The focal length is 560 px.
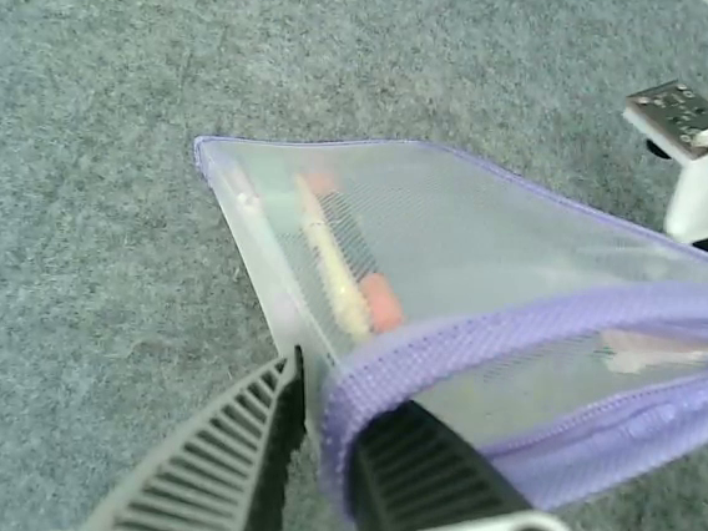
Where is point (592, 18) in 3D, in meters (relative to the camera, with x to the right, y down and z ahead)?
(0.168, -0.174, 0.400)

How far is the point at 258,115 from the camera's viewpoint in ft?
0.979

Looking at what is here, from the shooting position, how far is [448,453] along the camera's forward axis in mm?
99

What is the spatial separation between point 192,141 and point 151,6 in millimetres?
71

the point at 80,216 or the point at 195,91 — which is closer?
the point at 80,216

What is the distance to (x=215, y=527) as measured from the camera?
82 mm

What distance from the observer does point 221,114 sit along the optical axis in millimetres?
291

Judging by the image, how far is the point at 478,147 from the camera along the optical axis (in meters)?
0.349

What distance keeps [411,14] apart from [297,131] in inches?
4.34

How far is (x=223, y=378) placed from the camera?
27.2 cm

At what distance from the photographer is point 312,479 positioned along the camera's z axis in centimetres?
27.8

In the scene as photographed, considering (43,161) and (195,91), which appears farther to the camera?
(195,91)

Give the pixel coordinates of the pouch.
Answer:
(454, 261)

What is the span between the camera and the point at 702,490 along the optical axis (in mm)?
376

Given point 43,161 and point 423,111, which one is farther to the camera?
point 423,111

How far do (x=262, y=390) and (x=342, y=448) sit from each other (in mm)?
21

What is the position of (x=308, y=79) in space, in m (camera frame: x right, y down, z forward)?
(-0.025, -0.103, 0.313)
